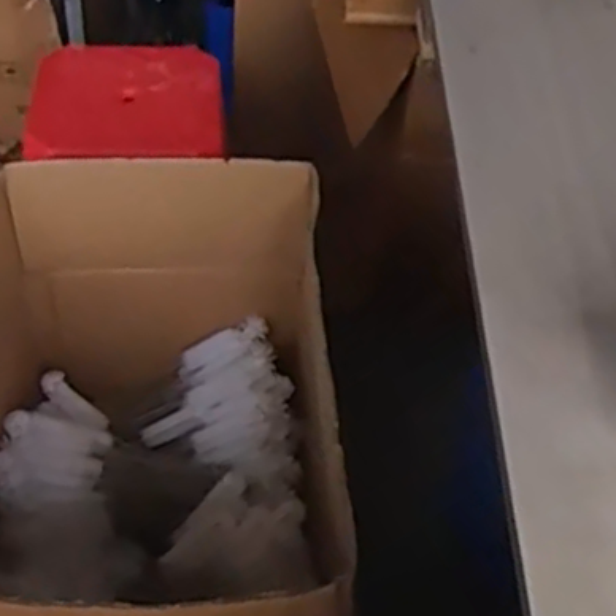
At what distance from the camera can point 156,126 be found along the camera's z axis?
1.37 meters

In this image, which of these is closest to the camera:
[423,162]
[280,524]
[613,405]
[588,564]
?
[588,564]

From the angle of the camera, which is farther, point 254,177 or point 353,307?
point 353,307

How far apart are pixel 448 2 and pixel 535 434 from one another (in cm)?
56.8

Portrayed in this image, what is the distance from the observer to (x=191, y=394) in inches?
55.60

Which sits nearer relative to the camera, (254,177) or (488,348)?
(488,348)

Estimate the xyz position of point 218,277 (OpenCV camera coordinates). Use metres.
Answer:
(-0.133, -0.046, 1.392)

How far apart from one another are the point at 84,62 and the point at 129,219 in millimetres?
303

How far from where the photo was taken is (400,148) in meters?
1.45

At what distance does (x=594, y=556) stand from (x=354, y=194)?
982 mm

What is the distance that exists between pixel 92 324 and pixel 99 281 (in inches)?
2.85

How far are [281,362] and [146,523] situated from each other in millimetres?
317

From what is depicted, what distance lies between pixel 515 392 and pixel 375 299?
0.93 metres

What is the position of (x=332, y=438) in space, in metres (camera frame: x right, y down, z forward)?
(0.024, 0.132, 0.952)

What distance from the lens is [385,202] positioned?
151.8 centimetres

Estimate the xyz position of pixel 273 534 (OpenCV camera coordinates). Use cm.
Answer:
(-4.3, 27.9, 116.1)

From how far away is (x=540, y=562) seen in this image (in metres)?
0.59

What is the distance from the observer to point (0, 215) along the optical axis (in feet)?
3.94

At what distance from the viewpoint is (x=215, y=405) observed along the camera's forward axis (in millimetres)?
1338

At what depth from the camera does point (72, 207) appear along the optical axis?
48.59 inches

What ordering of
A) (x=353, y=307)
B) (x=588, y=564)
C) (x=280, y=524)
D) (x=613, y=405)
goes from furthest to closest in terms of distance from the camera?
(x=353, y=307) → (x=280, y=524) → (x=613, y=405) → (x=588, y=564)

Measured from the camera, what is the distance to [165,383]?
4.727 feet

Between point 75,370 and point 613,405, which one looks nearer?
point 613,405
